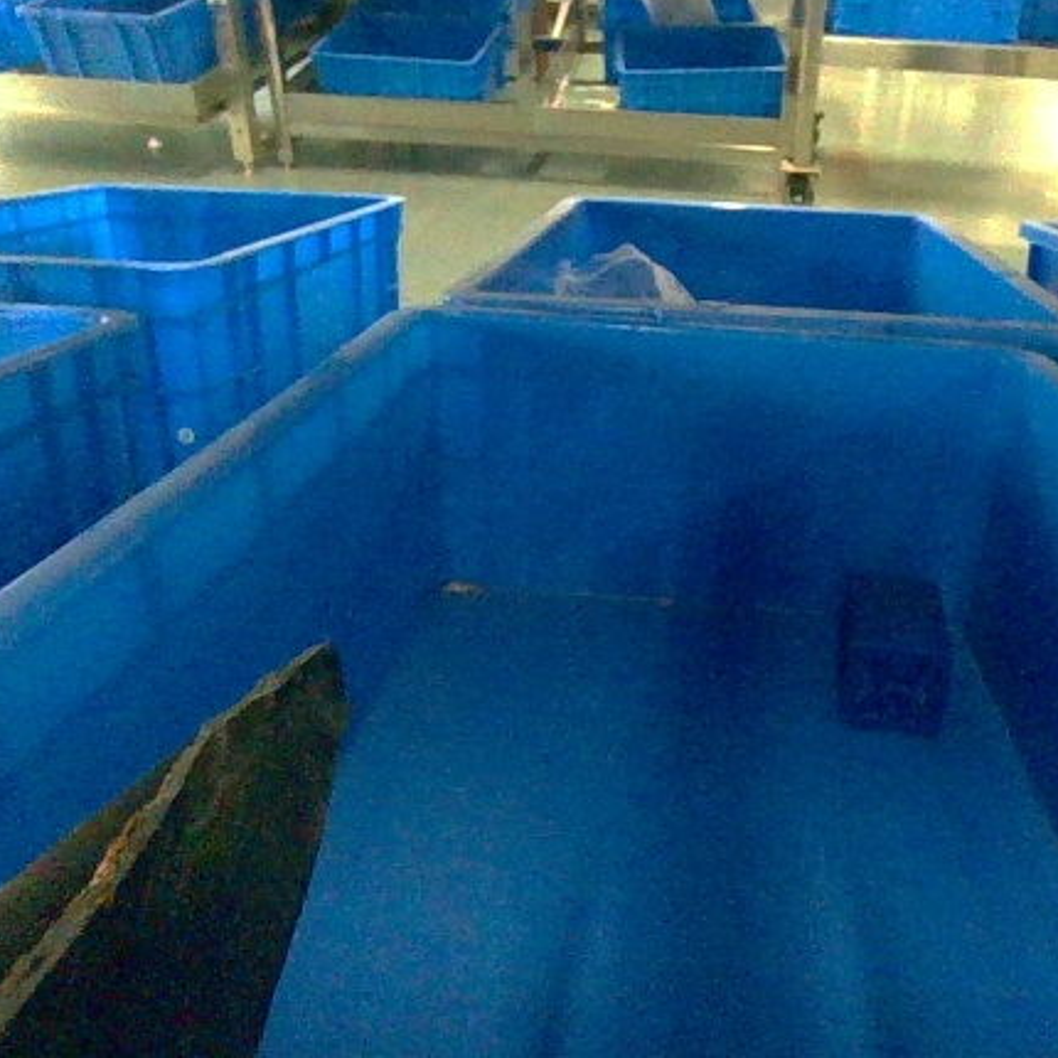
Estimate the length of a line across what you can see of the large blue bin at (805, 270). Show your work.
Actual span ≈ 35.2 cm
Edges: (523, 243), (1047, 294)
Span in the image = √((1047 − 523)² + (294 − 243)²) = 526 px
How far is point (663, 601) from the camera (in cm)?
54.1
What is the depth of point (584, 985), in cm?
32.7
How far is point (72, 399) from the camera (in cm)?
43.4
